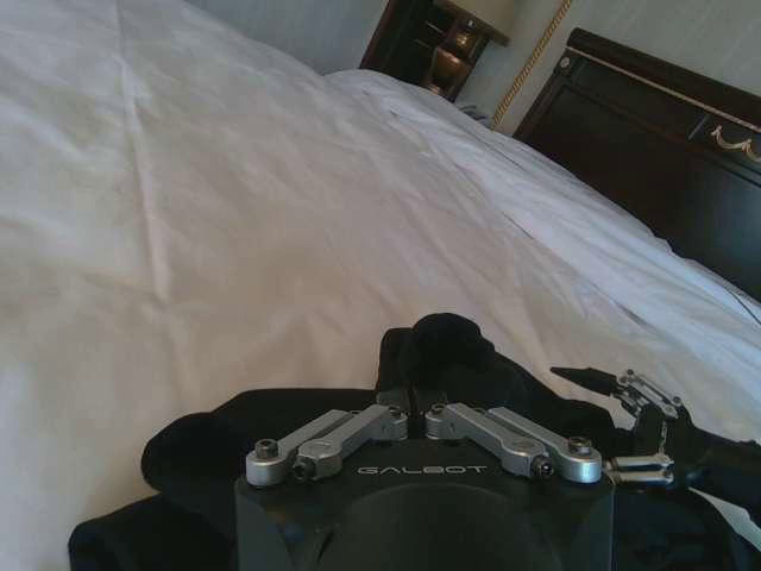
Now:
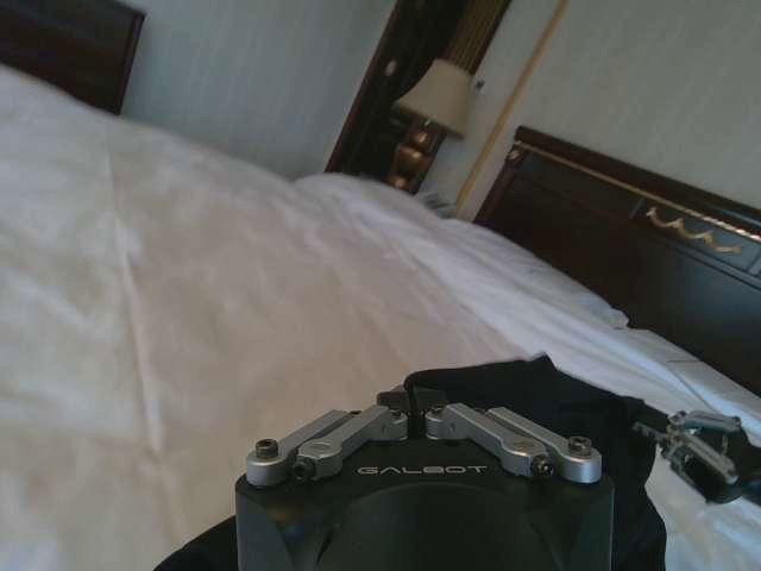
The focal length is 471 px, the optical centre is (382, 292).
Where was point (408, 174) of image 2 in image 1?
[444, 82]
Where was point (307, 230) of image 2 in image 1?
[338, 115]
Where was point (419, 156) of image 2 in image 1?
[458, 62]
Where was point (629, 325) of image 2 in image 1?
[675, 252]
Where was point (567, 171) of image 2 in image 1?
[624, 83]
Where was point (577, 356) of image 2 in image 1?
[628, 271]
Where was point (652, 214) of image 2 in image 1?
[717, 134]
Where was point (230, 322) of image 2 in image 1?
[252, 185]
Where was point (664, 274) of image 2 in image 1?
[720, 201]
